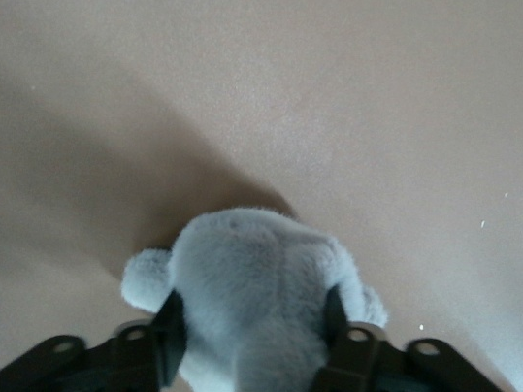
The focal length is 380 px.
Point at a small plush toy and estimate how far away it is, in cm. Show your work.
Location: (253, 273)
Edges: (186, 351), (337, 241)
Apparent span = √((337 - 186)² + (351 - 241)²) = 187 px
Real span ≈ 6.7 cm
Depth = focal length × real span / apparent span = 380 × 6.7 / 187 = 13.6 cm
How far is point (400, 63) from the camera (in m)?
0.180
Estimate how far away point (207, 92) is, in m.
0.152
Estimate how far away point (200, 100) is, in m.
0.152
